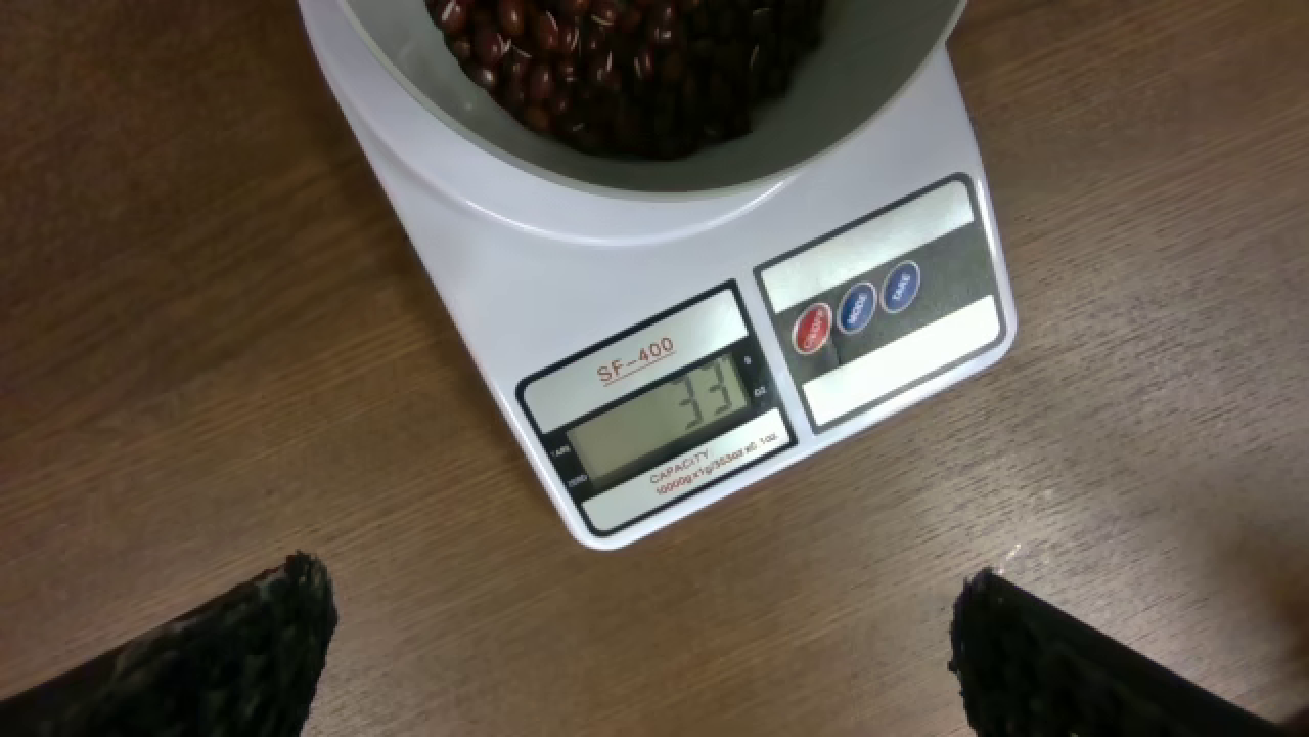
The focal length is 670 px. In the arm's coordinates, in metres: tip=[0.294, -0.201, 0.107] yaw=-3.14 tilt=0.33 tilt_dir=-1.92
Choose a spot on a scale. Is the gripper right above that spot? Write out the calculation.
Scale: at (702, 334)
Where the gripper would land: (612, 437)
Gap right in the picture ≈ 0.025 m
Gap up in the picture ≈ 0.030 m
Picture right, in the arm's axes = (cos(yaw), sin(yaw)) = (cos(-3.14), sin(-3.14)) = (-1.000, -0.002)
Picture up, in the arm's axes = (-sin(yaw), cos(yaw)) = (0.002, -1.000)
Move = gap right × picture right + gap up × picture up = 0.025 × (-1.000, -0.002) + 0.030 × (0.002, -1.000) = (-0.025, -0.030) m
Target = tip + move = (0.294, -0.201) + (-0.025, -0.030) = (0.269, -0.231) m
Length of the move = √((-0.025)² + (-0.030)²) = 0.039 m
Lined up (within 0.02 m)? 0.039 ≥ 0.02, so no
